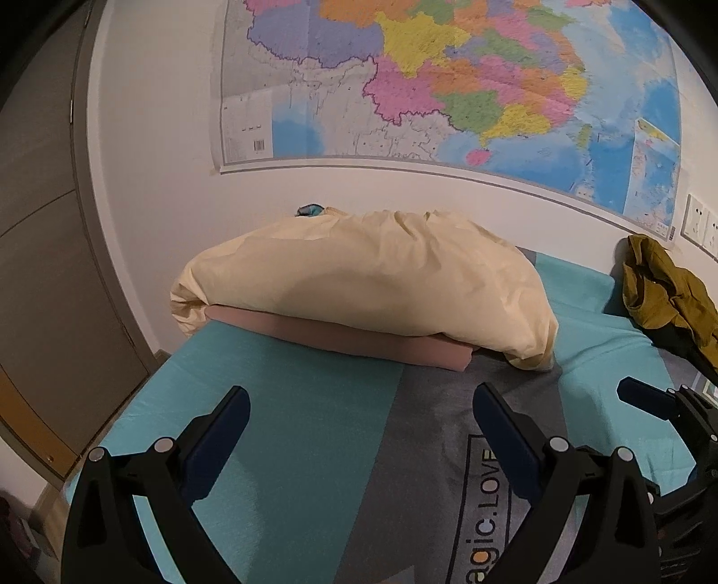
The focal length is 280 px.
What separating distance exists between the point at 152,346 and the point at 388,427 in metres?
1.383

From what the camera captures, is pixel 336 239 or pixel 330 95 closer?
pixel 336 239

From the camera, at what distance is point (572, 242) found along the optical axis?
37.7cm

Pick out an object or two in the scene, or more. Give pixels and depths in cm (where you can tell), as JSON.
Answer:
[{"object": "crumpled olive-yellow garment", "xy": [669, 291]}, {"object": "folded pink cloth", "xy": [349, 339], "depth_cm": 26.0}, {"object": "wall map", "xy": [448, 81], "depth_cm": 32.9}, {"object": "cream pillow", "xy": [363, 278], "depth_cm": 25.2}]

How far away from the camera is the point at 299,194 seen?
0.510 metres

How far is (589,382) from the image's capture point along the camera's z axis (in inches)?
8.56

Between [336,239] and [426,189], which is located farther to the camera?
[426,189]

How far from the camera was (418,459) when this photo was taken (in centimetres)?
17.6

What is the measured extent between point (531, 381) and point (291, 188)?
1.698ft

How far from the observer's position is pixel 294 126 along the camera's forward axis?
453 mm

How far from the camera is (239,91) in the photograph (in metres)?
0.443

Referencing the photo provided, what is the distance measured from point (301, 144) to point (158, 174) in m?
0.528

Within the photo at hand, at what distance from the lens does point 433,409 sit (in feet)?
0.704

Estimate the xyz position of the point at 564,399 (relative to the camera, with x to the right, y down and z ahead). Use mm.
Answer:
(202, 95, 204)

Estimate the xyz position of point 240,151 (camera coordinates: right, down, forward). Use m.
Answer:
(-0.268, -0.340, 0.511)

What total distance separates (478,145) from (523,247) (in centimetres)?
19.2

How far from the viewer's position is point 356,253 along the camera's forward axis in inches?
11.00

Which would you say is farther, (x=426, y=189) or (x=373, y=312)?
(x=426, y=189)
